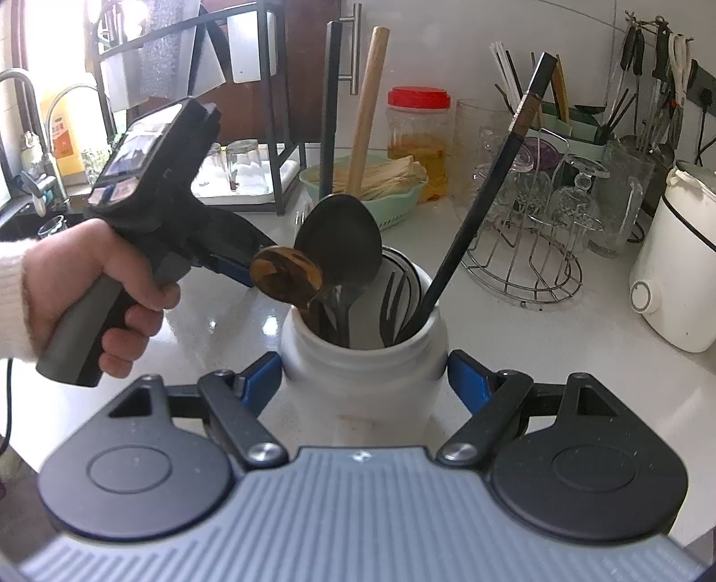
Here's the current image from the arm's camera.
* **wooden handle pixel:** [367, 112]
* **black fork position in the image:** [393, 302]
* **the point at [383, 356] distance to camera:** 110 mm
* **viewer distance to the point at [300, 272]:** 103 mm
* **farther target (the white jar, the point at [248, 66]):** The point at [248, 66]
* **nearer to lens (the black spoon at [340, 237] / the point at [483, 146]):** The black spoon at [340, 237]
